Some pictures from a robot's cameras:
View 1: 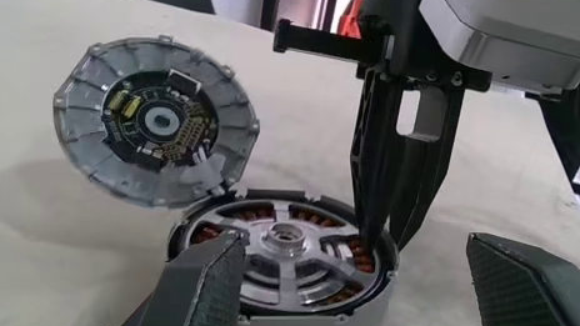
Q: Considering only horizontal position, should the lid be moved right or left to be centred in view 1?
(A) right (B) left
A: A
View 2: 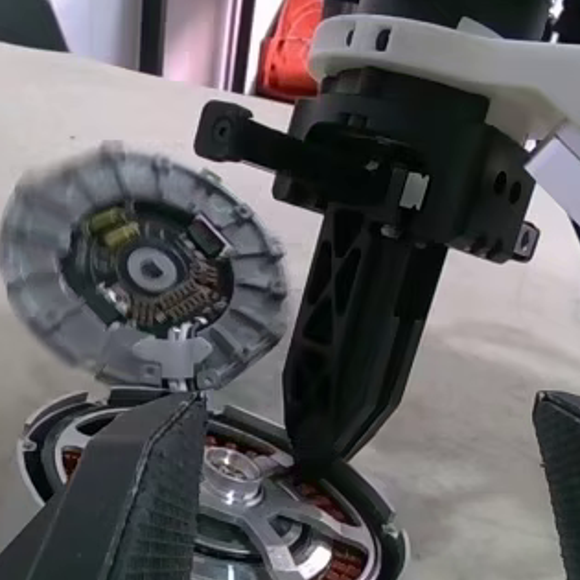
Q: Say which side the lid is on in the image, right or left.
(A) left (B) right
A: A
